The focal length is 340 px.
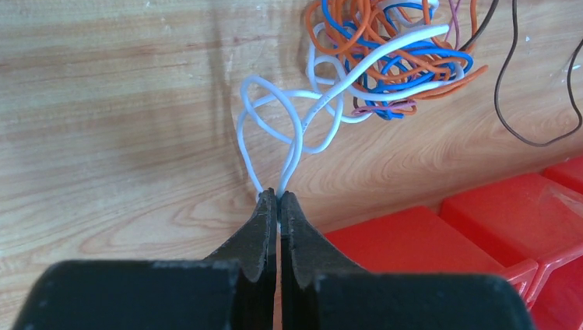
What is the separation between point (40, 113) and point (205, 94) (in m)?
0.063

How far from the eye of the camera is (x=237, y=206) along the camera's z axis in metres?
0.180

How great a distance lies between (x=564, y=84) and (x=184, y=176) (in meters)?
0.282

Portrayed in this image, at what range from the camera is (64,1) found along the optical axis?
0.364 feet

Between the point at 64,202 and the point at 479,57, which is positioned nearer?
the point at 64,202

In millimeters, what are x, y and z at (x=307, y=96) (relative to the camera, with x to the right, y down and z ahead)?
(7, -32, 157)

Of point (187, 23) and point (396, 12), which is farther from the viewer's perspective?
point (396, 12)

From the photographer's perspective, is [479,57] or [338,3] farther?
[479,57]

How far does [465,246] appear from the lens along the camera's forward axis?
0.203 meters

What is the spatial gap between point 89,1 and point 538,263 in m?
0.246

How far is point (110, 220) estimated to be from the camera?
154 mm

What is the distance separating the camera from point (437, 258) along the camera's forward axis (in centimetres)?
19.4

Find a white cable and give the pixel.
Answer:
(289, 121)

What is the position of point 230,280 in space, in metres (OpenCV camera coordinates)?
(-0.006, 0.011, 0.033)

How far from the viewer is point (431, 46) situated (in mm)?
132

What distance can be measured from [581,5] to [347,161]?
7.45 inches

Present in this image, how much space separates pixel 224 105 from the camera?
152 millimetres

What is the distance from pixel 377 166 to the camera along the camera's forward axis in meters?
0.212
